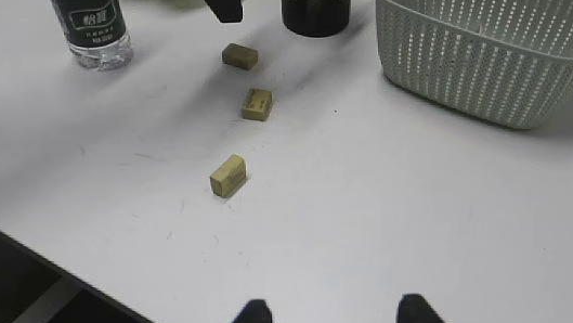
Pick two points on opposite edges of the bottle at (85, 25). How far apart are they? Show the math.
Physical span ≈ 5.5 cm
Opposite edges: (65, 33), (121, 14)
Span in pixels = √((121 − 65)² + (33 − 14)²) = 59 px
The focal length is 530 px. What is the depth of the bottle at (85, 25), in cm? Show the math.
Distance from the camera = focal length × physical span / span in pixels = 530 × 5.5 / 59 = 49.4 cm
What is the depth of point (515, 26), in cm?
56.7
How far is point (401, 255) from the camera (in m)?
0.412
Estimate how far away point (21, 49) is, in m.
0.559
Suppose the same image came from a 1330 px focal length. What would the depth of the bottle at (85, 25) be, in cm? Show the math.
Distance from the camera = focal length × physical span / span in pixels = 1330 × 5.5 / 59 = 124.0 cm
